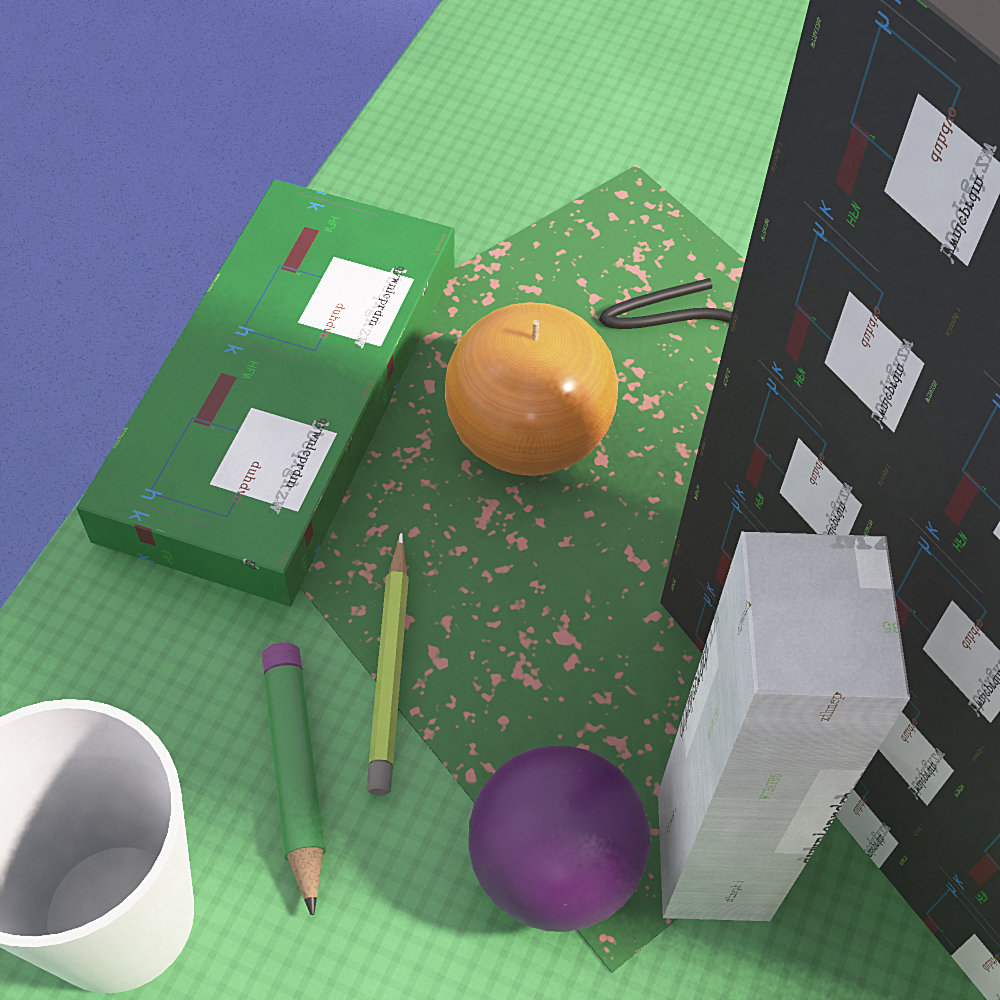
Q: camera to the box at [272, 393] distance pls
In cm, please. Round it. Digits only.
A: 61
Q: camera to the marker at [294, 767] distance pls
In cm, please. Round it. Digits only.
A: 53
Q: camera to the ball at [559, 838] distance pls
In cm, please. Round it. Digits only.
A: 47
Q: camera to pixel [559, 718] distance pls
In cm, please. Round it. Digits only.
A: 56
Q: camera to the cup at [91, 846] distance pls
In cm, please. Round it. Digits only.
A: 52
Q: camera to pixel [755, 131] distance pls
In cm, please. Round it. Digits only.
A: 75
Q: At what distance from the camera does pixel [373, 227] appear? In cm, please. Round it. Digits only.
A: 66
Q: From where the camera sits, does pixel [804, 851] lie nearer than pixel [534, 379]?
A: Yes.
